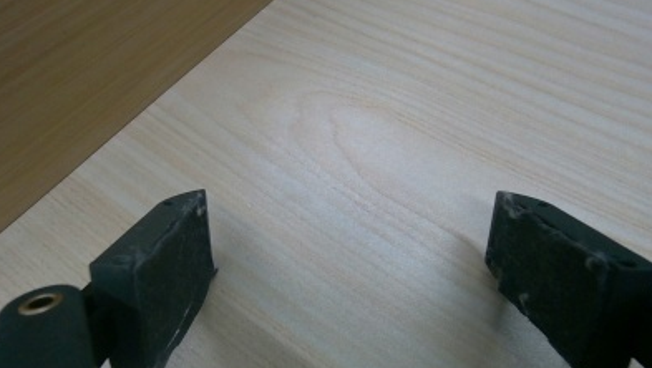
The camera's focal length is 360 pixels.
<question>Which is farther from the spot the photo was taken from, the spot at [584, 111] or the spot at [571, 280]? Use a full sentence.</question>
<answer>Between the spot at [584, 111] and the spot at [571, 280], the greater distance from the camera belongs to the spot at [584, 111].</answer>
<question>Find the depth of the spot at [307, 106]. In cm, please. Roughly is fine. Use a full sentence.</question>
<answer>The spot at [307, 106] has a depth from the camera of 13 centimeters.</answer>
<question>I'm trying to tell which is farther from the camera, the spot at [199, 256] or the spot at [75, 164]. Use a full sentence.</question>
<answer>For the spot at [199, 256] versus the spot at [75, 164], the deeper object is the spot at [75, 164].</answer>
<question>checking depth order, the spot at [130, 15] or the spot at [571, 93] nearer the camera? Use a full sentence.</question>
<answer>Checking the spot at [130, 15] against the spot at [571, 93], the one with less depth is the spot at [130, 15].</answer>
